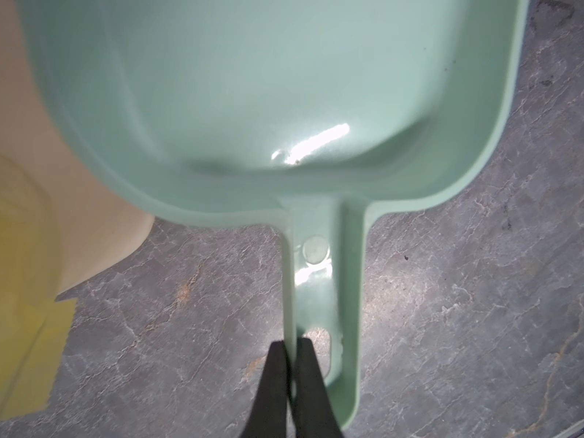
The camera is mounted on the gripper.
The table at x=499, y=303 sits 28 centimeters from the camera.
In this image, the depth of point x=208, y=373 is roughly 25 centimeters.
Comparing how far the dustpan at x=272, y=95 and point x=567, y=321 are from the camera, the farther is point x=567, y=321.
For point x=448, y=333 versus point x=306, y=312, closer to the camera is point x=306, y=312.
